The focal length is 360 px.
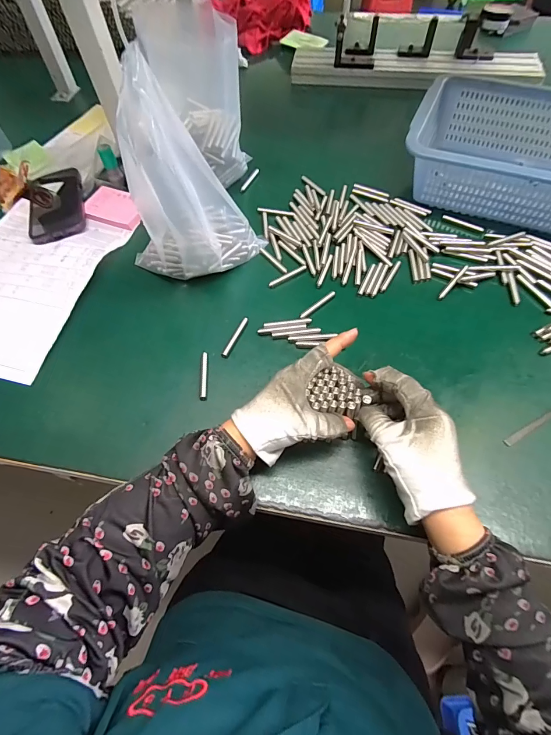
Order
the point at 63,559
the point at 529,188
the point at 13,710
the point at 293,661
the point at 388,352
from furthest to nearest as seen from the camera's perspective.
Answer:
the point at 529,188 > the point at 388,352 > the point at 293,661 > the point at 63,559 > the point at 13,710

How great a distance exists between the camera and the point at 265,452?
32.9 centimetres

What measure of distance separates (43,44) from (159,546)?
3.401ft

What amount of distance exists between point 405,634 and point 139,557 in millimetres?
383

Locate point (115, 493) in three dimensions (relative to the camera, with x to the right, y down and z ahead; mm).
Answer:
(-133, 105, 298)

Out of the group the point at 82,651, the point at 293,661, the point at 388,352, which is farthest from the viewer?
the point at 388,352

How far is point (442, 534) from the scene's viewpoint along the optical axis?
0.868 ft

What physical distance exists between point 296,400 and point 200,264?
0.250 meters

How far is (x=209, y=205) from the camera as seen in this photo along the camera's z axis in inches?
18.07

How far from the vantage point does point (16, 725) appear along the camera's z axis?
176mm

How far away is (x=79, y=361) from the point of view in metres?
0.427

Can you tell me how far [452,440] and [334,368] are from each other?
119 millimetres

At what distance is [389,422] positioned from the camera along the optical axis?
305mm

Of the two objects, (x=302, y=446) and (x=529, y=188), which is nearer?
(x=302, y=446)

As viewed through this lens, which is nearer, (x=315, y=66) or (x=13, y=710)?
(x=13, y=710)

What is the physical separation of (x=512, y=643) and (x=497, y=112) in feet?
2.405

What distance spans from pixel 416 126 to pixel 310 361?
40.2 cm

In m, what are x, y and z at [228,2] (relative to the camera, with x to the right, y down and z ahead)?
(-0.120, -0.931, 0.918)

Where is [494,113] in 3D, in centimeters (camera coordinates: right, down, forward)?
(36.4, -42.2, 59.7)

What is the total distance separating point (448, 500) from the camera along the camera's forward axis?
266 millimetres

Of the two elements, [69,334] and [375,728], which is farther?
[69,334]

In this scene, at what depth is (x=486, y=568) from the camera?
9.87 inches

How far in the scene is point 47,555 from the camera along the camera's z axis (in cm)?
26.2
